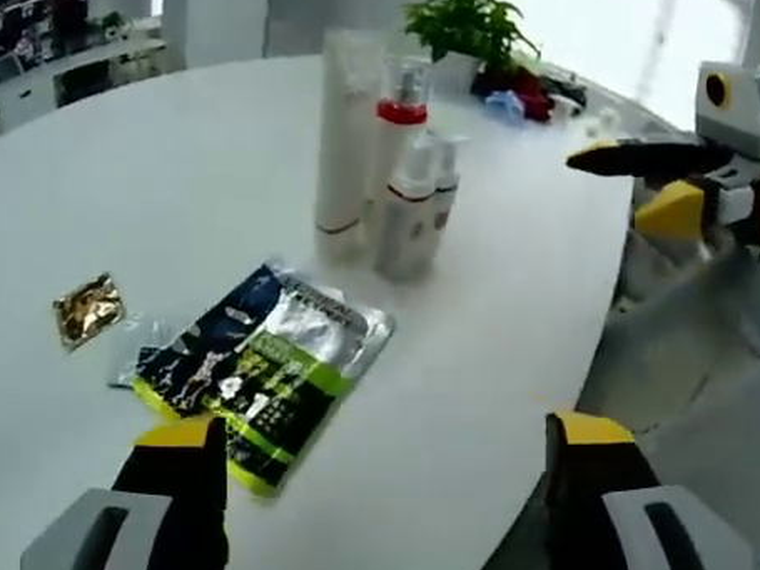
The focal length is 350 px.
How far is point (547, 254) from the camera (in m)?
0.370
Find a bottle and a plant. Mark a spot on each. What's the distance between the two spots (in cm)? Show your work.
Bottle: at (405, 206), depth ≈ 25.0 cm
Plant: at (471, 24), depth ≈ 82.2 cm
Gap across the image ≈ 71.3 cm
Depth gap = 82.2 − 25.0 = 57.2 cm
Distance = √(gap across the image² + depth gap²) = √(71.3² + 57.2²) = 91.4 cm
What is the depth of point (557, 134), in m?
0.838
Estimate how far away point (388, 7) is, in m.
2.150
